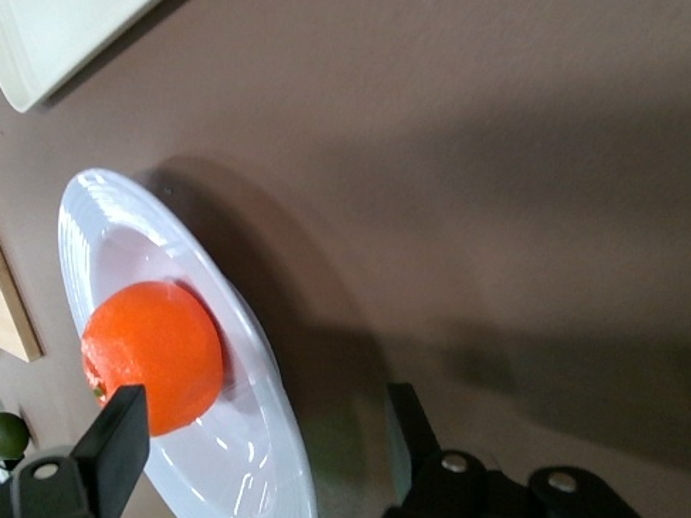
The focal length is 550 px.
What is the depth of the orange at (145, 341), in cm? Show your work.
Physical size ≈ 7.1 cm
Endpoints: (117, 293), (193, 420)
Size in the image = √((193 − 117)² + (420 − 293)²) = 148 px
Distance = focal length × physical size / size in the image = 550 × 7.1 / 148 = 26.4 cm
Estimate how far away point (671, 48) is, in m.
0.107
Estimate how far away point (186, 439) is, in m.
0.316
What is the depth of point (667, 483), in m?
0.135
